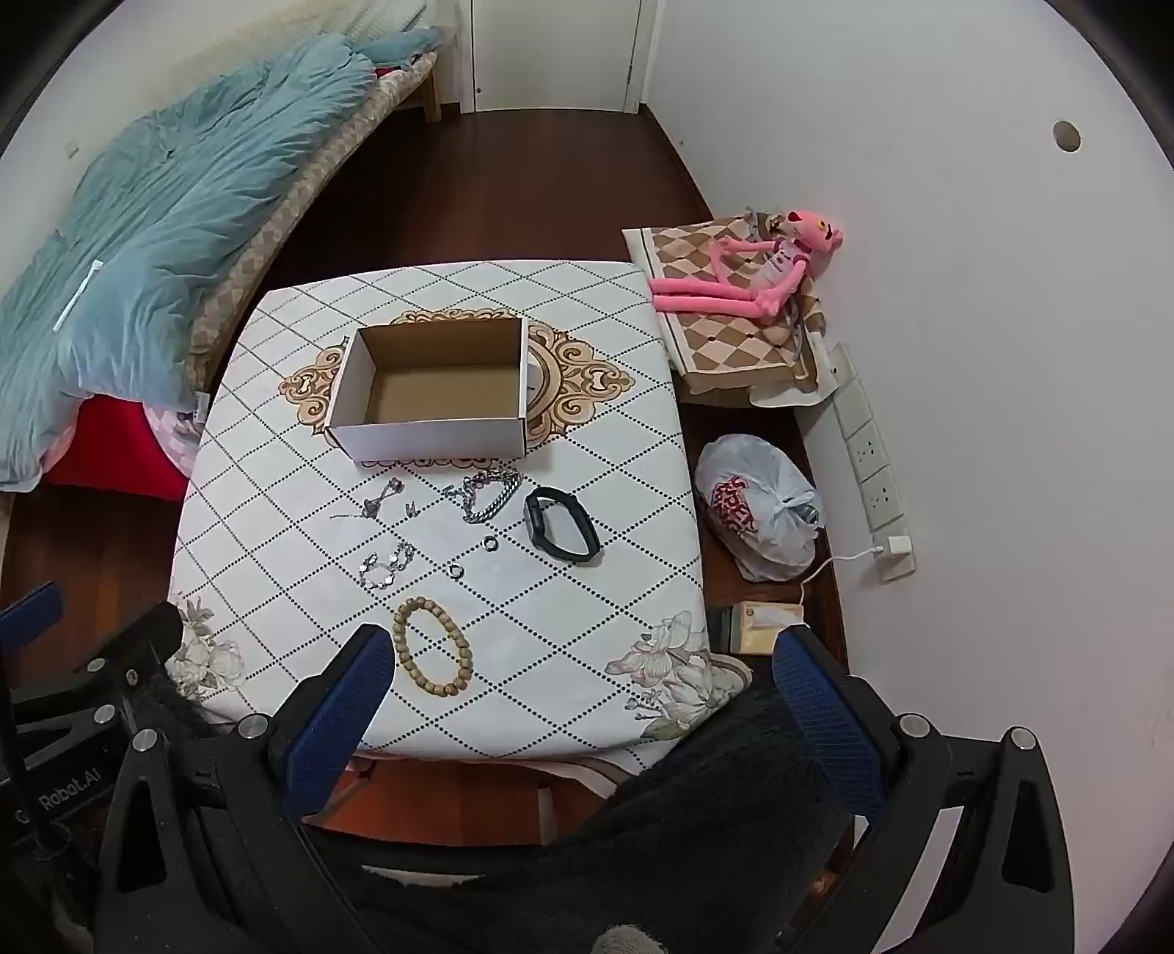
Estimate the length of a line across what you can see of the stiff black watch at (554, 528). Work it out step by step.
True span ≈ 5.5 cm
Edges: (530, 539), (587, 514)
Span in the image = √((587 − 530)² + (539 − 514)²) = 62 px
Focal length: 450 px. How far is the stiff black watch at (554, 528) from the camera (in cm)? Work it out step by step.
Distance from the camera = focal length × true span ÷ span in the image = 450 × 5.5 ÷ 62 = 39.9 cm
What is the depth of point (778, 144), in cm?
75.6
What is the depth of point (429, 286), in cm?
51.2
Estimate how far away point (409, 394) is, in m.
0.44
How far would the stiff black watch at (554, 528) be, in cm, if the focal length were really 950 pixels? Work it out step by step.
Distance from the camera = focal length × true span ÷ span in the image = 950 × 5.5 ÷ 62 = 84.3 cm
